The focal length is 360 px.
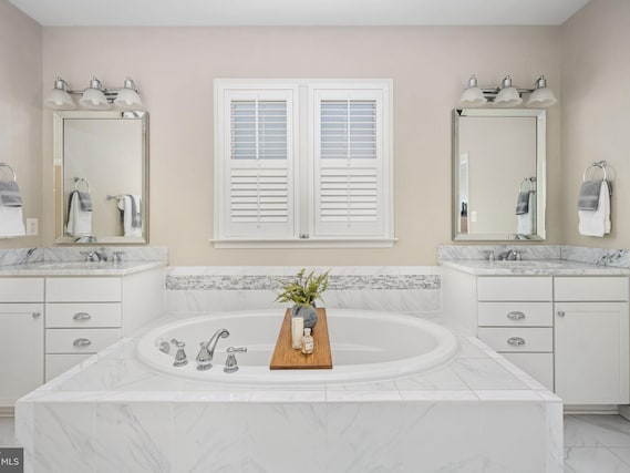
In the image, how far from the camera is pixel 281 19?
2.56m

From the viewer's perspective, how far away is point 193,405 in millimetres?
1202

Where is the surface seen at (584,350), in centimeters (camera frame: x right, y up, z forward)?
(161, -68, 221)

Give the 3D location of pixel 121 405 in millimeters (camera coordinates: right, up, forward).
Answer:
(-664, -580, 1196)

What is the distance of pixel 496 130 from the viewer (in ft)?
8.94

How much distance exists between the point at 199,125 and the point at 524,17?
2479mm

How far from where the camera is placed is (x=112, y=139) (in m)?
2.62

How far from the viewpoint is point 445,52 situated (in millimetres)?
2697

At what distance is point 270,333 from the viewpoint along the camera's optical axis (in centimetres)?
242

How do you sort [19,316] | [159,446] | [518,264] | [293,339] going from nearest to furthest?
1. [159,446]
2. [293,339]
3. [19,316]
4. [518,264]

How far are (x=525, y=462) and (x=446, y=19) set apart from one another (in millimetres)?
2720

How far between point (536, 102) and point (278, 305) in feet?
7.75

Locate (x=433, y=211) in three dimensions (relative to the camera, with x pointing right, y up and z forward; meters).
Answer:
(0.89, 0.19, 2.72)

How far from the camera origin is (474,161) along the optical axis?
8.88 ft

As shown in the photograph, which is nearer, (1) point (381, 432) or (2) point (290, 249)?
(1) point (381, 432)

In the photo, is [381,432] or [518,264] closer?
[381,432]

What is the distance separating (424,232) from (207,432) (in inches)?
80.9

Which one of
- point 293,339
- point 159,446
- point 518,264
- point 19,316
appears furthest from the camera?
point 518,264

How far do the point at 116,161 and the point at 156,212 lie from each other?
479mm

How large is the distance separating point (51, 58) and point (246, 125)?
157cm

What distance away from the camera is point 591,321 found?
2206mm

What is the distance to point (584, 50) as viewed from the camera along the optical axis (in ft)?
8.43

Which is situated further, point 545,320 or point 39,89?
point 39,89
